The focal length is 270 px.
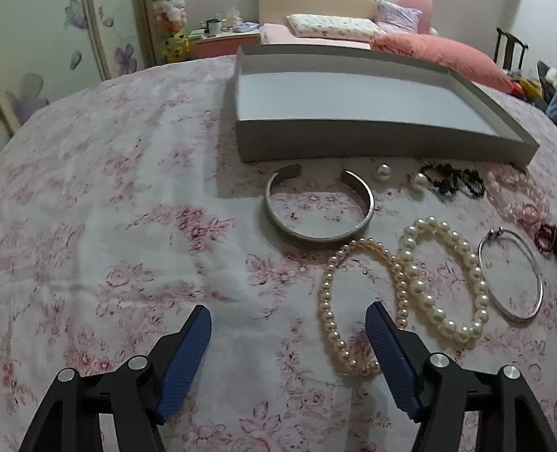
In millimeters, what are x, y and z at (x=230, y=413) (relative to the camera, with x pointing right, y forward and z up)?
(-22, 94, -80)

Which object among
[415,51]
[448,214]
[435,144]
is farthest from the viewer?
[415,51]

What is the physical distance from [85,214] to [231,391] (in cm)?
15.9

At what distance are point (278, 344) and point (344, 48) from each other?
0.35 meters

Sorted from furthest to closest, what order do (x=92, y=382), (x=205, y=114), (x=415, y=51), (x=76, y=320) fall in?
(x=415, y=51), (x=205, y=114), (x=76, y=320), (x=92, y=382)

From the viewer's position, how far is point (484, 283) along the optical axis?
123 mm

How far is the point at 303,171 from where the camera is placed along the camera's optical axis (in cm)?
18.5

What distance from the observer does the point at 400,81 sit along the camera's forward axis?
30.9 centimetres

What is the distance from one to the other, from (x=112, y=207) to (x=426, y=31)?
104.28 inches

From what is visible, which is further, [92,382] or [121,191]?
[121,191]

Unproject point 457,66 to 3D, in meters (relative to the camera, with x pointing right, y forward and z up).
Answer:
(0.836, 0.908, 0.777)

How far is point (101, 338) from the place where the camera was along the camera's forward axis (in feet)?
0.36

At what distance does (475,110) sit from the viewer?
0.919 feet

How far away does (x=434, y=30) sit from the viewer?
165.0cm

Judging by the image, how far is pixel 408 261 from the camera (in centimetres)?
13.6

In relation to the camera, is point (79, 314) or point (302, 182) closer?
point (79, 314)

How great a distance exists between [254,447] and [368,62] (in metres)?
0.41

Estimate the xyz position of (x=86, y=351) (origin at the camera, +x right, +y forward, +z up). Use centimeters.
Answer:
(-10.3, 10.5, -6.5)

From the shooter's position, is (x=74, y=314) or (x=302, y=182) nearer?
(x=74, y=314)

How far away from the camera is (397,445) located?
0.267 ft

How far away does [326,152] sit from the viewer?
188 millimetres

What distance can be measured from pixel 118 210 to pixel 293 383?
0.15 m

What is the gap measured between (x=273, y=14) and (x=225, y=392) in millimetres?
2263
